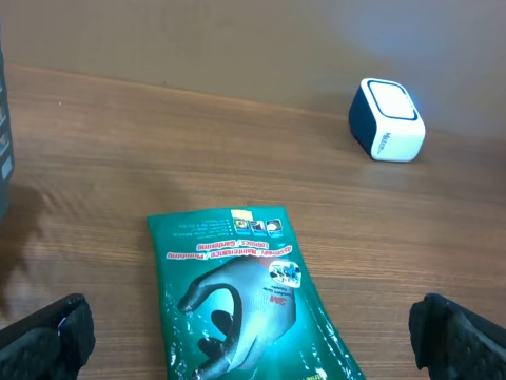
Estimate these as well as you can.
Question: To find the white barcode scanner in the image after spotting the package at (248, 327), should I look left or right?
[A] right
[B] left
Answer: A

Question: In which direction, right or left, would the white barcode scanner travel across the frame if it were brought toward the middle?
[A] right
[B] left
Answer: B

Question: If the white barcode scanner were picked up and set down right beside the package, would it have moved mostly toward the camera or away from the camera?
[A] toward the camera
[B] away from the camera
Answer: A

